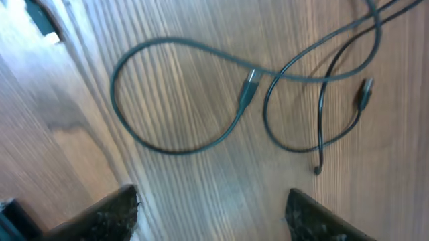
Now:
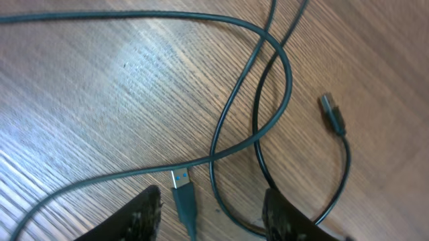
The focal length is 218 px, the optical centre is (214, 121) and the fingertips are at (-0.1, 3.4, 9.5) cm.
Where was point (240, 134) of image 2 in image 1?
[304, 72]
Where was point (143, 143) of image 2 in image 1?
[244, 40]
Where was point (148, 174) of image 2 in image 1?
[235, 62]
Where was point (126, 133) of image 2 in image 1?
[238, 25]
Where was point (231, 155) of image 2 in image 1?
[291, 82]
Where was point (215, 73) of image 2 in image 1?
[319, 19]
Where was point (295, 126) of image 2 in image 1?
[338, 89]
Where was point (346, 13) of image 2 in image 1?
out of view
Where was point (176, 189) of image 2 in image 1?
[249, 83]
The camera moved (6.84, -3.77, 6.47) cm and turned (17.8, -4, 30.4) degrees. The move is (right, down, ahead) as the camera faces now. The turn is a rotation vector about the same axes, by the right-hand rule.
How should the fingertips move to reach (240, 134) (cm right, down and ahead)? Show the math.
Same point in image 1: (304, 72)
Lens distortion: small
With the camera's turn undone = (304, 72) rotated by (-17.8, 4, -30.4) degrees = (297, 96)
Shift in x = 297 - 240 = 57 px
Pixels from centre = 297 - 214 = 83 px
Depth = (focal length * move right - pixels from centre * move ahead) / shift = (218 * 6.84 - 83 * 6.47) / 57 = (1491.12 - 537.01) / 57 = 954.11 / 57 = 16.7 cm
Right of the camera = (x - centre x) * depth / focal length = (240 - 214) * 16.7 / 218 = 2.0 cm
Down from the camera = (y - centre y) * depth / focal length = (134 - 121) * 16.7 / 218 = 1.0 cm
Offset = (right, down, depth) - fingertips = (2.0, 1.0, 16.7) - (-0.1, 3.4, 9.5) = (2.1, -2.4, 7.2) cm
Between the fingers? no
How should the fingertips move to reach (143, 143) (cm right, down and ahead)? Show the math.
Same point in image 1: (244, 40)
Lens distortion: small
With the camera's turn undone = (244, 40) rotated by (-17.8, 4, -30.4) degrees = (231, 101)
Shift in x = 231 - 143 = 88 px
Pixels from centre = 231 - 214 = 17 px
Depth = (focal length * move right - pixels from centre * move ahead) / shift = (218 * 6.84 - 17 * 6.47) / 88 = (1491.12 - 109.99) / 88 = 1381.13 / 88 = 15.7 cm
Right of the camera = (x - centre x) * depth / focal length = (143 - 214) * 15.7 / 218 = -5.1 cm
Down from the camera = (y - centre y) * depth / focal length = (143 - 121) * 15.7 / 218 = 1.6 cm
Offset = (right, down, depth) - fingertips = (-5.1, 1.6, 15.7) - (-0.1, 3.4, 9.5) = (-5.0, -1.8, 6.2) cm
Between the fingers? no
